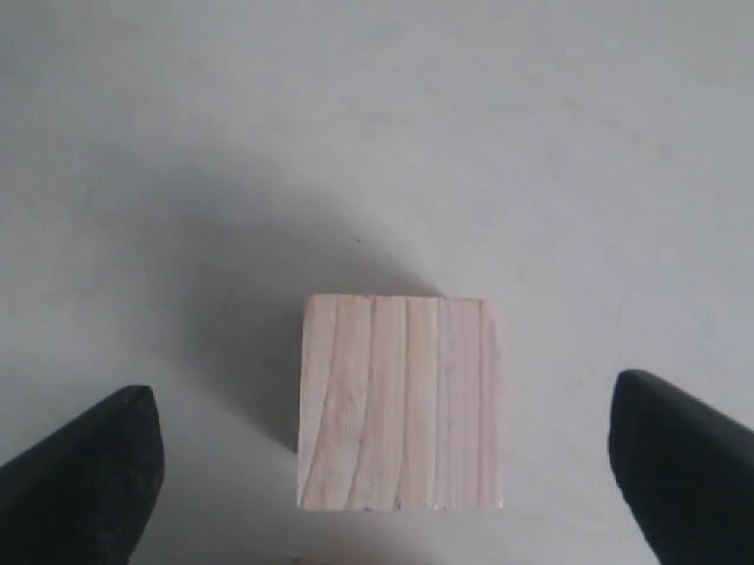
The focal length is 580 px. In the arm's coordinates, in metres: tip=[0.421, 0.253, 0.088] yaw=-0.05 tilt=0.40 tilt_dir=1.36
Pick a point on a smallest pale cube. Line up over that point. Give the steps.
Smallest pale cube: pixel (398, 430)
Where the gripper would land: (366, 381)
Error right in the image ~ 0.010 m
Error up in the image ~ -0.014 m
Image right, in the arm's axes = (cos(yaw), sin(yaw)) = (cos(-0.05), sin(-0.05)) = (0.999, -0.050)
Image up, in the arm's axes = (-sin(yaw), cos(yaw)) = (0.050, 0.999)
Move = error right * image right + error up * image up = 0.010 * (0.999, -0.050) + (-0.014) * (0.050, 0.999) = (0.009, -0.014) m
Target = tip + move = (0.421, 0.253) + (0.009, -0.014) = (0.430, 0.239) m
Distance to move = sqrt(0.009**2 + (-0.014)**2) = 0.017 m
Lined up before the move (within 0.02 m)? 0.017 < 0.02, so yes
